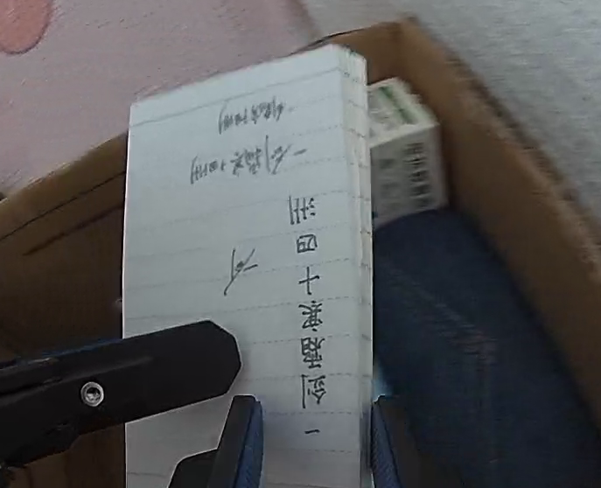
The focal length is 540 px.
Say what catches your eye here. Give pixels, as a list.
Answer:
- box (597, 258)

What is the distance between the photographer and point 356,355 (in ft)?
0.393

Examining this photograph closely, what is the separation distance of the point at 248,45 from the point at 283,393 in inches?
16.32

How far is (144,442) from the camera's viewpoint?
0.468 feet

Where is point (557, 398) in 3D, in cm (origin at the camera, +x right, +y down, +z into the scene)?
(9.8, 5.8, 18.3)

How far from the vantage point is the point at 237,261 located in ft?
0.452

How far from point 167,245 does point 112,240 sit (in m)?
0.136

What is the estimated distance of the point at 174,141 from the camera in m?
0.152

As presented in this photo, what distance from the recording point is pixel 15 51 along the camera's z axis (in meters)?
0.421

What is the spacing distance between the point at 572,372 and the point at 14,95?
0.488m

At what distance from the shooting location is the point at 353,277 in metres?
0.123

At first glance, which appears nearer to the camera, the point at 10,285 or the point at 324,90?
the point at 324,90

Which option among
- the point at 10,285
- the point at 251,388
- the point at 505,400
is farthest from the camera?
the point at 10,285

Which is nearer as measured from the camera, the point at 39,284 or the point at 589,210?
the point at 589,210

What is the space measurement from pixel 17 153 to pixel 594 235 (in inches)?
19.12

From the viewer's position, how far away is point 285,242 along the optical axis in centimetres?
13.2

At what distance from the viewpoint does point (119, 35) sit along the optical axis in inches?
17.49

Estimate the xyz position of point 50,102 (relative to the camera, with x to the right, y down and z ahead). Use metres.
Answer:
(-0.233, -0.133, 0.452)
